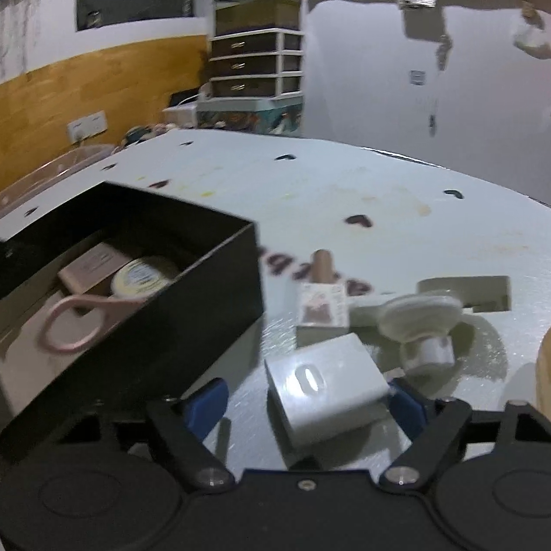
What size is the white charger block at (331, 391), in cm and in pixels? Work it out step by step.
Real size ≈ 4.5 cm
Opposite edges: (314, 345), (346, 431)
Size in pixels = sqrt((346 - 314)^2 + (431 - 345)^2) = 92 px
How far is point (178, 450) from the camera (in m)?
0.062
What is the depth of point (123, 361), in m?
0.123
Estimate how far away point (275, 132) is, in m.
1.121
